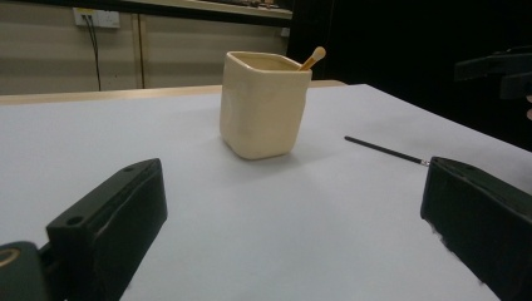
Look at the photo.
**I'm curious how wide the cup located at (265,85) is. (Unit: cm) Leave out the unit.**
9.7

